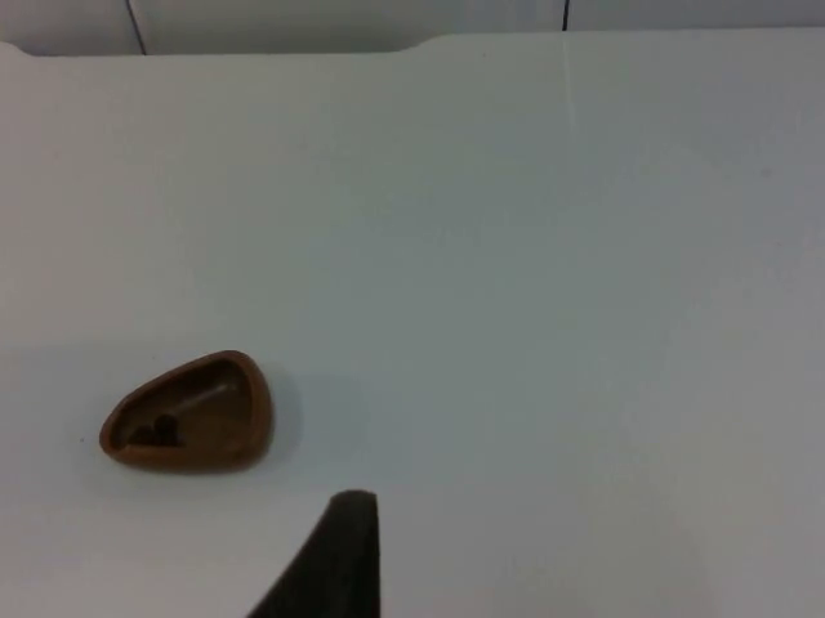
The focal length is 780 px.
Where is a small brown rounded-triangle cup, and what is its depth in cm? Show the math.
Pixel: (201, 417)
Opposite edges: (104, 451), (269, 396)
Size in pixels = √((269 - 104)² + (451 - 396)²) = 174 px
Physical size ≈ 9.3 cm
Depth = focal length · physical size / size in pixels = 780 · 9.3 / 174 = 41.7 cm
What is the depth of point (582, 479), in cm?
42.7
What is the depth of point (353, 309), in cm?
51.5
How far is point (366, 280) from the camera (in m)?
0.53
